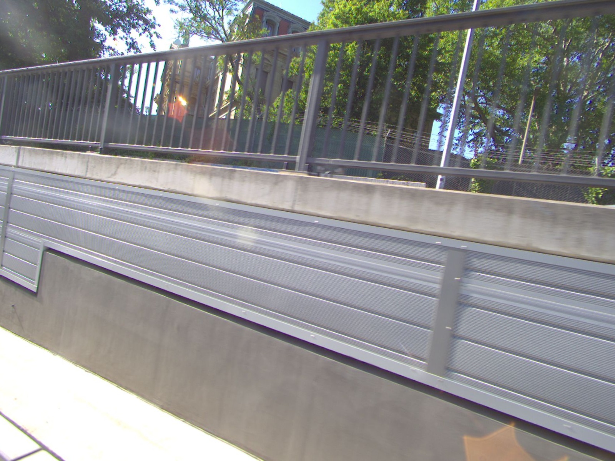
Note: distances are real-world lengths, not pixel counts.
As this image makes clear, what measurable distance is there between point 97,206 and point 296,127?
2098mm

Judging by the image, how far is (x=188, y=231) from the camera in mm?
2919

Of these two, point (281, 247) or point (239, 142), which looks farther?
point (239, 142)

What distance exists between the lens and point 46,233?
12.9 ft

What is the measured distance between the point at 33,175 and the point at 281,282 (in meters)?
3.45

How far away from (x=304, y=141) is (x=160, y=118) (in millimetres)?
1650

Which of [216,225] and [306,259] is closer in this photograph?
[306,259]

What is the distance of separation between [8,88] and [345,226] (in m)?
5.40

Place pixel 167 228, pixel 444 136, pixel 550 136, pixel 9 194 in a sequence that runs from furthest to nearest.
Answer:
pixel 9 194, pixel 167 228, pixel 444 136, pixel 550 136

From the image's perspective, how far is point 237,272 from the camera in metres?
2.64

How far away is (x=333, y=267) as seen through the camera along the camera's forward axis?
7.61 ft

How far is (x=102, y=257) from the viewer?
3447 mm

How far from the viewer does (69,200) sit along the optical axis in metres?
3.76

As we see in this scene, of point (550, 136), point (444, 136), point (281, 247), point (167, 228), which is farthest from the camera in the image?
point (167, 228)

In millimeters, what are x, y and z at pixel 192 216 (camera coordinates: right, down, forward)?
(-894, -108, 2914)

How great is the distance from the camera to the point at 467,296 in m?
1.96

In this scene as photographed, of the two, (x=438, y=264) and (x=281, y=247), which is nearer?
(x=438, y=264)

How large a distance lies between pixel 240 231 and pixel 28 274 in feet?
9.71

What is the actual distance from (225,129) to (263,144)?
0.38m

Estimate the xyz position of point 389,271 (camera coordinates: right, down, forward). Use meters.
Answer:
(0.46, 0.23, 2.16)

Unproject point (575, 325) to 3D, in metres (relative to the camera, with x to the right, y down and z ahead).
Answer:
(1.19, 0.41, 1.74)

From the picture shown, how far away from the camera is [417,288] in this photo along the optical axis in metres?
2.07

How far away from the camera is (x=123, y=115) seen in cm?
376
